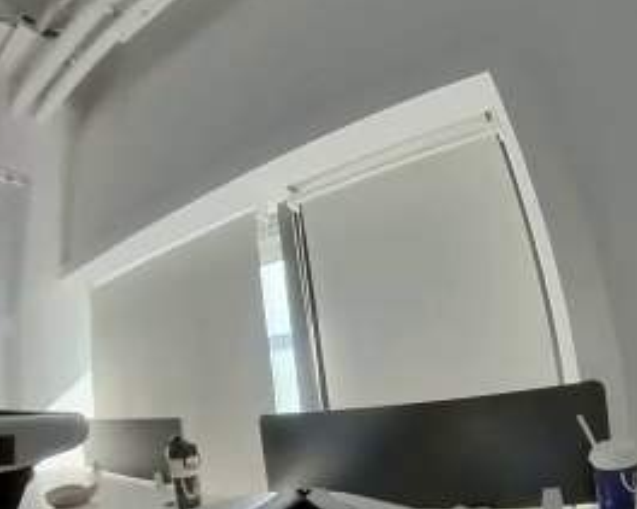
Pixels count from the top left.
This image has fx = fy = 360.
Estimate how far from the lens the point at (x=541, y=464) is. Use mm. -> 566 millimeters.
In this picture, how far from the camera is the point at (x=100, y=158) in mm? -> 1845 millimeters.
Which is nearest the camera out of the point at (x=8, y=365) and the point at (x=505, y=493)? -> The point at (x=505, y=493).
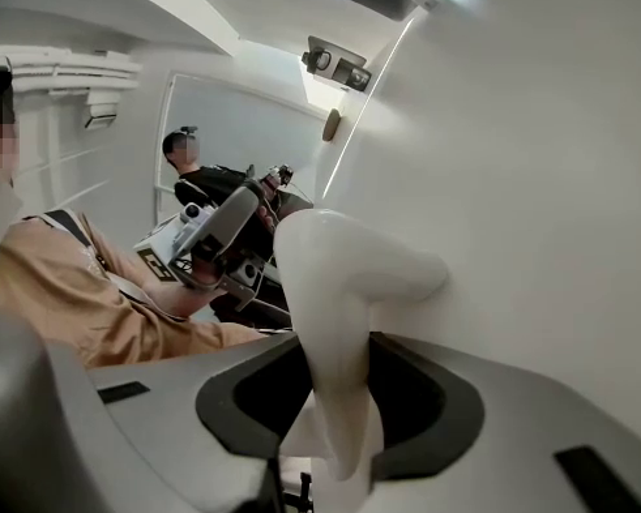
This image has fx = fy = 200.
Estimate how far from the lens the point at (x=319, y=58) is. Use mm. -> 400 millimeters.
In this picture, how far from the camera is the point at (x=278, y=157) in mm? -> 1529 millimeters.
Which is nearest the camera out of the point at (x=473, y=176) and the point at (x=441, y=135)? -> The point at (x=473, y=176).
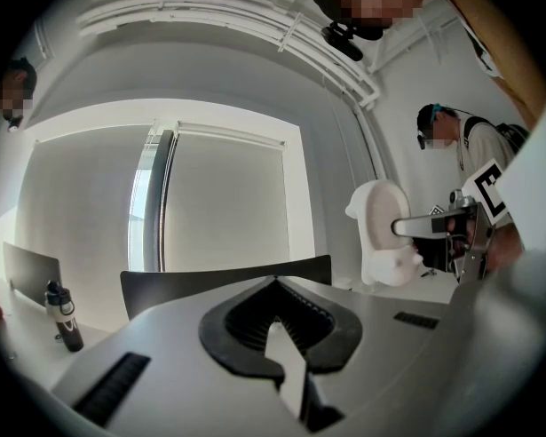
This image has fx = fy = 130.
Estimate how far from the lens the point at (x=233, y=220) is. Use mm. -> 719 millimeters.
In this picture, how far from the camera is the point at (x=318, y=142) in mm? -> 849 millimeters.
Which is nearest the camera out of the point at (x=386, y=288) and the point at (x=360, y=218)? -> The point at (x=360, y=218).
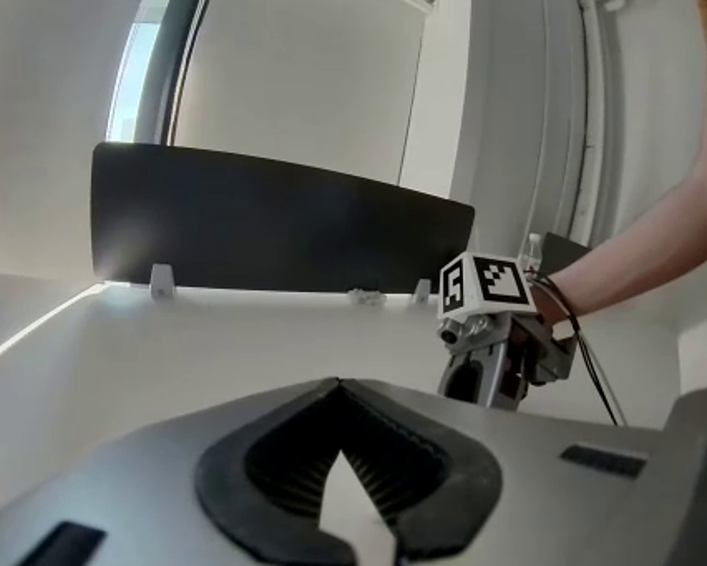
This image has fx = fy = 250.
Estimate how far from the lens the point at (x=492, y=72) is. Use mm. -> 594 millimeters.
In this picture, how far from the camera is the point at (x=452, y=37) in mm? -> 545 millimeters.
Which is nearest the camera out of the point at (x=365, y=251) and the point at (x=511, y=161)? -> The point at (x=365, y=251).
